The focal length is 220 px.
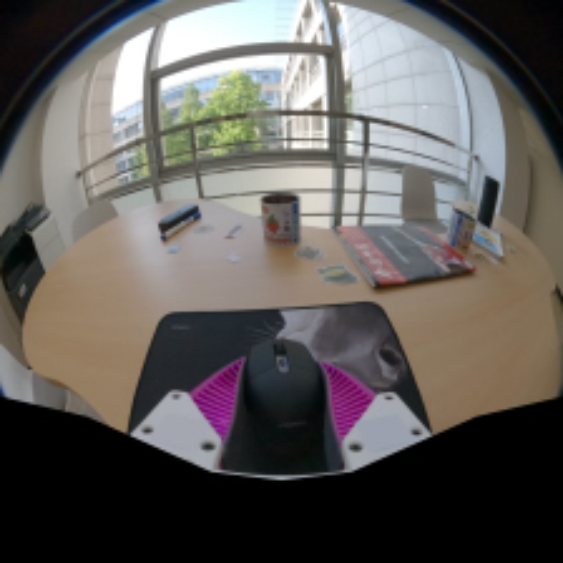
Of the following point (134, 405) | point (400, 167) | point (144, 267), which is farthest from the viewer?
point (400, 167)

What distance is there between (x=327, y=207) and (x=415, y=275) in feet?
5.167

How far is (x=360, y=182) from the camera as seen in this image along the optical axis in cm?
157.3

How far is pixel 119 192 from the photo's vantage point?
1514mm

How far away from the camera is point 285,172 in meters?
1.550

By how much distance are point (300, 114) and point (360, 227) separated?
1.336 metres

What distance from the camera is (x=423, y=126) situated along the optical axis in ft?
5.254

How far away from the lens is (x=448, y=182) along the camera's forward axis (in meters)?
1.550

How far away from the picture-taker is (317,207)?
1.751 metres

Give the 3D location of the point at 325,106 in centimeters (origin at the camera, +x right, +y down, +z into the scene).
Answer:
(33.7, -134.2, 126.8)

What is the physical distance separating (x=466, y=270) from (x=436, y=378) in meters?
0.276

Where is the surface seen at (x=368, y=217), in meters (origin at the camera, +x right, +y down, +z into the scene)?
(0.747, -0.548, 1.749)

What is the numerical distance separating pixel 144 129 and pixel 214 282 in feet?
6.108

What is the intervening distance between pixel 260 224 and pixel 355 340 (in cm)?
35.6

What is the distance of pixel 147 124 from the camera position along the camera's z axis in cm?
117.2

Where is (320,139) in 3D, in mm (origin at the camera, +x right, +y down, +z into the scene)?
(295, -1081, 1414)

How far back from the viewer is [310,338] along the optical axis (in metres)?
0.242

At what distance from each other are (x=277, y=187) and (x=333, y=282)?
149.3cm

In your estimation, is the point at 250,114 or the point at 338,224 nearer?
the point at 250,114

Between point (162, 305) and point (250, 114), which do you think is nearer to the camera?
point (162, 305)

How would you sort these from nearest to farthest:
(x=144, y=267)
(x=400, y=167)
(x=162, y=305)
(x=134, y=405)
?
(x=134, y=405) → (x=162, y=305) → (x=144, y=267) → (x=400, y=167)

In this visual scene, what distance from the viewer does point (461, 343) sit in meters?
0.210

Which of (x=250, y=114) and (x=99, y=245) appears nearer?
(x=99, y=245)
